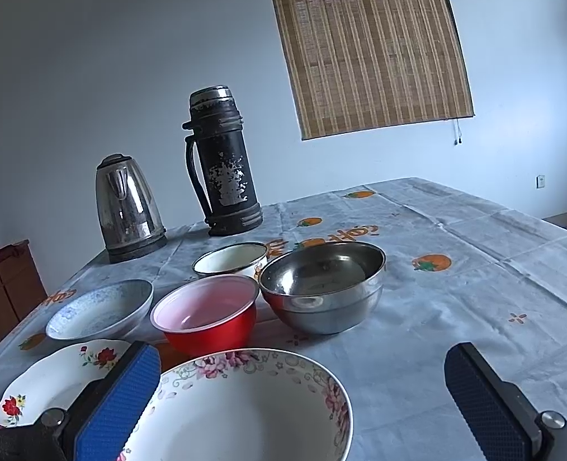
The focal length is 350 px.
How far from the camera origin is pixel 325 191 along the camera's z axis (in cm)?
208.6

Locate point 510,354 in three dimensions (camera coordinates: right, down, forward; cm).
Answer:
(18.6, 10.1, 22.4)

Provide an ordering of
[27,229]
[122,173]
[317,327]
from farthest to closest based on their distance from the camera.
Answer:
[27,229] > [122,173] > [317,327]

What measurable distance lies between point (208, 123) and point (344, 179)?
1474mm

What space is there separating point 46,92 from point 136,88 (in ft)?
2.45

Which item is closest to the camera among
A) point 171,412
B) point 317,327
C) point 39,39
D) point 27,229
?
point 171,412

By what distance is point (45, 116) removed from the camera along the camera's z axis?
1.88 metres

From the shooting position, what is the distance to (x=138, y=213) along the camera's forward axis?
0.77 m

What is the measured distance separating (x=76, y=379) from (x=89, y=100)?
2.14m

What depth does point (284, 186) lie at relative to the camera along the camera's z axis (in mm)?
2077

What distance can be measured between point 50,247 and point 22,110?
1045 mm

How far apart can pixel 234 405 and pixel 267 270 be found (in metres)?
0.15

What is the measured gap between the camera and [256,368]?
0.27 metres

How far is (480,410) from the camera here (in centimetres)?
7.6

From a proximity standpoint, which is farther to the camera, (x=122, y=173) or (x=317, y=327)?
(x=122, y=173)

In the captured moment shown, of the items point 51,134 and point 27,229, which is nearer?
point 51,134

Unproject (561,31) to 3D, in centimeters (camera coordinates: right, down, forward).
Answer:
(222.5, -167.7, 175.0)

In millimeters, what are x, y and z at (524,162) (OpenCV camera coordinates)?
(1767, -526, 2055)

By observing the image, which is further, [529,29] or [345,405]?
[529,29]

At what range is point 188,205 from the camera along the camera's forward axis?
6.813 feet

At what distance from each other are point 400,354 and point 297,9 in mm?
2140

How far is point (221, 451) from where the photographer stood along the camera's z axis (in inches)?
7.95

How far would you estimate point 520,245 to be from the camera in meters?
0.40
